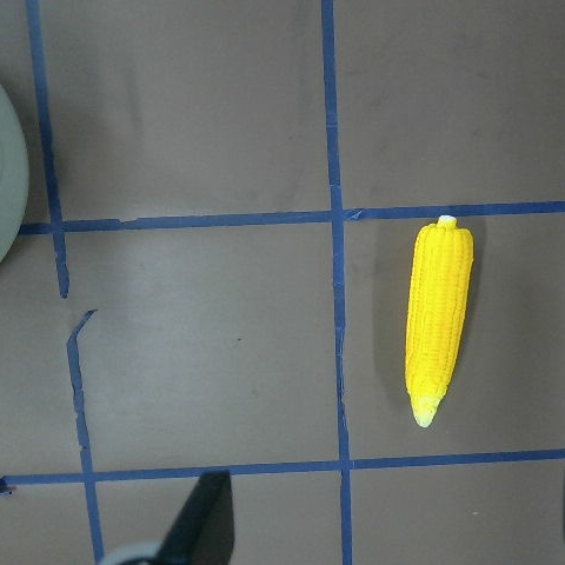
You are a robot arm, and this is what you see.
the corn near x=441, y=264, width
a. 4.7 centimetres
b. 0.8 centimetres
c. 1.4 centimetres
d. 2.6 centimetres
a
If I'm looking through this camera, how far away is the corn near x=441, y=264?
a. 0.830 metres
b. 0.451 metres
b
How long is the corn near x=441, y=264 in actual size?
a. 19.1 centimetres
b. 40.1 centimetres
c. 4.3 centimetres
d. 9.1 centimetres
a
